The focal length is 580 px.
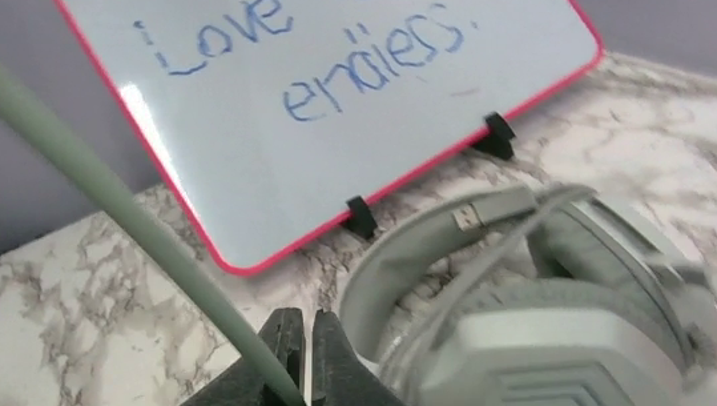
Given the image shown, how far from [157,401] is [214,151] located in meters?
0.199

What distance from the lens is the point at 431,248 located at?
40.2 cm

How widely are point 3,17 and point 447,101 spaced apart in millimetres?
457

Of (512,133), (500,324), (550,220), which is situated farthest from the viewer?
(512,133)

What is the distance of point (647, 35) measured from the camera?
62.1cm

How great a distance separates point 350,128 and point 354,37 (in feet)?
0.280

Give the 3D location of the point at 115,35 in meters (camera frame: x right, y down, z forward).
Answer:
(-0.200, -0.137, 0.474)

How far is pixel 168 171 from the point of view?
45.6cm

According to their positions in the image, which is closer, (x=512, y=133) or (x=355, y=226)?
(x=355, y=226)

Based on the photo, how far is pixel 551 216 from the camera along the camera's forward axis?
0.318 metres

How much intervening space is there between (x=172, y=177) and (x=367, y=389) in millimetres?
398

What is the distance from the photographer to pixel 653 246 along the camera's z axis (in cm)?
27.9

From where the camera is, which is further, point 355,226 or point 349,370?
point 355,226

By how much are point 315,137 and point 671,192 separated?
0.278m

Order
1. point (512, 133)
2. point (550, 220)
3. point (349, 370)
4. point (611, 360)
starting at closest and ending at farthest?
point (349, 370) < point (611, 360) < point (550, 220) < point (512, 133)

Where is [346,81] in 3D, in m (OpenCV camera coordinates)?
(-0.011, -0.104, 0.509)

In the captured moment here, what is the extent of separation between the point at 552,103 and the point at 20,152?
0.580 metres

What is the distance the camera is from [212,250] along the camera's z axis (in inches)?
17.61

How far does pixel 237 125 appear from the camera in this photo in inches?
18.79

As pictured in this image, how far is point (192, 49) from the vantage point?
48.5 centimetres

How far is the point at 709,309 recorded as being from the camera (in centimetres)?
26.7

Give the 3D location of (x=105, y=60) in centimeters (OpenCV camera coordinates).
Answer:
(-20.5, -11.5, 46.7)
